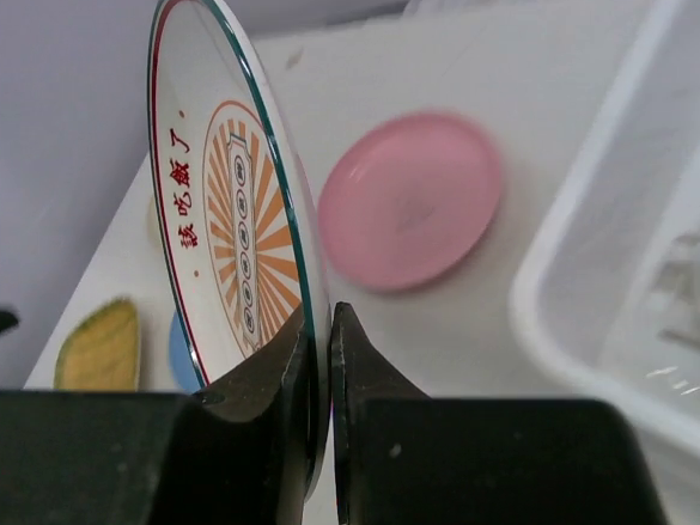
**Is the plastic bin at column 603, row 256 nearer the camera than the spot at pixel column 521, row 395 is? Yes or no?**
Yes.

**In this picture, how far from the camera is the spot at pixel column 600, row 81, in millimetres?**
About 437 mm.

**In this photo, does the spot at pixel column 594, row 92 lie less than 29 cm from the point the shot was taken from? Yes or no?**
No.

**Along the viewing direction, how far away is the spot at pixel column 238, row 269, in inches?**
About 8.8 in.

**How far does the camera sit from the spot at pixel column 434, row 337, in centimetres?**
About 41.9 cm.

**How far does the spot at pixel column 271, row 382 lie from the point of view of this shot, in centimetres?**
About 8.4 cm.

